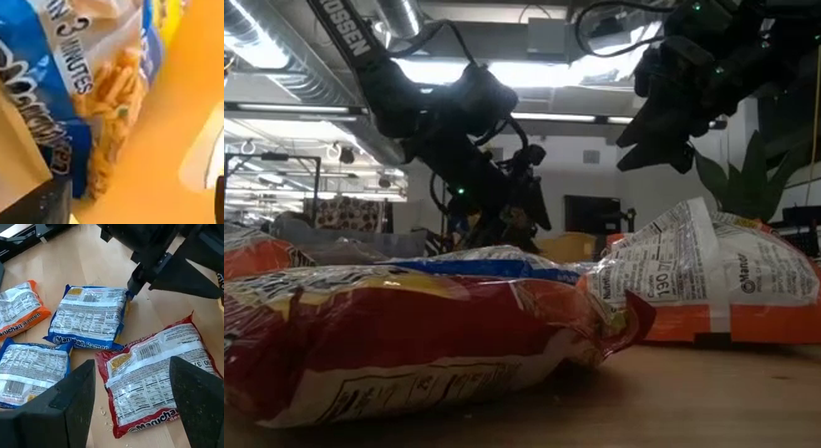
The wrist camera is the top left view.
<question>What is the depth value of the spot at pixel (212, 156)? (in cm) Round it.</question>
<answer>The camera is 18 cm from the spot at pixel (212, 156).</answer>
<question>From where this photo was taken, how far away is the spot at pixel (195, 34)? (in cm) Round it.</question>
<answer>Maybe 21 cm.</answer>
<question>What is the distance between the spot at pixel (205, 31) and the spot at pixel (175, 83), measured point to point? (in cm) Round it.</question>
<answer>Roughly 3 cm in a straight line.</answer>
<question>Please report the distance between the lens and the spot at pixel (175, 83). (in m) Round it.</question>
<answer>0.21 m.</answer>
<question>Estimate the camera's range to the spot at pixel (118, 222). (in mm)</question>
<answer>The camera is 152 mm from the spot at pixel (118, 222).</answer>
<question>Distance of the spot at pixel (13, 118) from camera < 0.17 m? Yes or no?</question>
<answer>Yes</answer>
